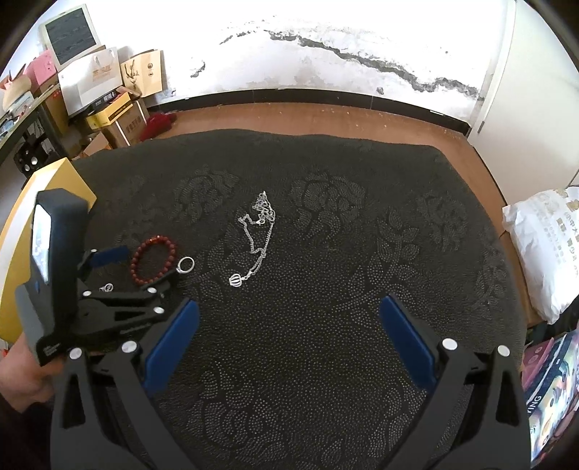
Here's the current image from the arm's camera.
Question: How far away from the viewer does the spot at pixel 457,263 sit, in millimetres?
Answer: Estimated at 210 millimetres.

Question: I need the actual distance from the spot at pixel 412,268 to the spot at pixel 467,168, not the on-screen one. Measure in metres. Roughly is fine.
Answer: That's roughly 1.29 metres.

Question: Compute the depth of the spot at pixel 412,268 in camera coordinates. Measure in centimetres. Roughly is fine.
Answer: The depth is 21 centimetres.

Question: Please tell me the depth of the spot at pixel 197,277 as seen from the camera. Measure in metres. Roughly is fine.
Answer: 0.21 metres, roughly.

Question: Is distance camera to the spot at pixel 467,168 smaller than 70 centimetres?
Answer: no

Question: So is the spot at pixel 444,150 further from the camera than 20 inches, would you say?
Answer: yes

